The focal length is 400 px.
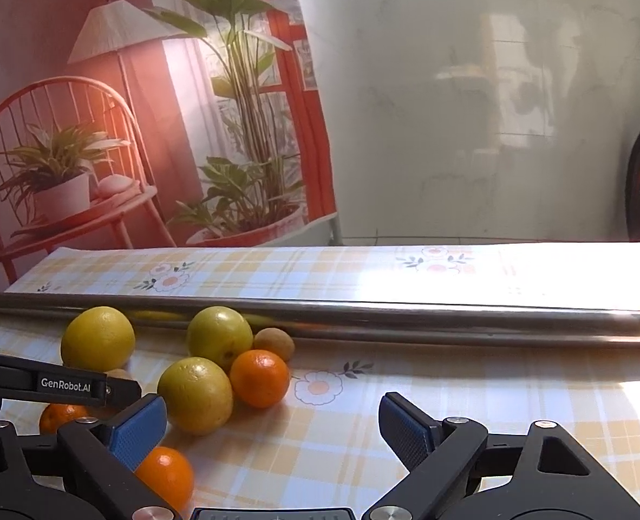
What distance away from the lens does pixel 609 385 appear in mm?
204

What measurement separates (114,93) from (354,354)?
2.756 ft

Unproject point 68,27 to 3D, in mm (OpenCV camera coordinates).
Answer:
(-532, -542, 664)

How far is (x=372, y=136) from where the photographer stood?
127.4 centimetres

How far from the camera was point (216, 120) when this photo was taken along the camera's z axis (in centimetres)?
94.6

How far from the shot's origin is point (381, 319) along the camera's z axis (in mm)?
269

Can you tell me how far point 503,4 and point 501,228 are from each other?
2.507 feet

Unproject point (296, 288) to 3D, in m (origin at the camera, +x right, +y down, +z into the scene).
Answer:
(-0.021, 0.025, 0.361)

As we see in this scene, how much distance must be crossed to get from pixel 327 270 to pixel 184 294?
142 mm

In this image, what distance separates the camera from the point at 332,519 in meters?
0.051

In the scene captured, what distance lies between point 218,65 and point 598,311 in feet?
3.094

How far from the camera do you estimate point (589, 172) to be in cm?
113.2

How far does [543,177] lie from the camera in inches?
47.32

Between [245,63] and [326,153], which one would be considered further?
[326,153]

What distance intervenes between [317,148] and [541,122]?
0.739 meters

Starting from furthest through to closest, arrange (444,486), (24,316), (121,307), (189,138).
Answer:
1. (189,138)
2. (24,316)
3. (121,307)
4. (444,486)

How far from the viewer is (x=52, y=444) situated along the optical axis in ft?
0.235

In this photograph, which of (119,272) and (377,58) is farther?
(377,58)

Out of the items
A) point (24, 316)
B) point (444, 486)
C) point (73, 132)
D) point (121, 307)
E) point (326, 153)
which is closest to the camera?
point (444, 486)

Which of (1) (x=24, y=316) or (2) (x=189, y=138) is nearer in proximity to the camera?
(1) (x=24, y=316)

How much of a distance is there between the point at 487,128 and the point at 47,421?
132.5 cm

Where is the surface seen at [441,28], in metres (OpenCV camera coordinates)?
(0.386, -0.713, 1.057)

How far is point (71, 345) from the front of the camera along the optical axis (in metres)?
0.254
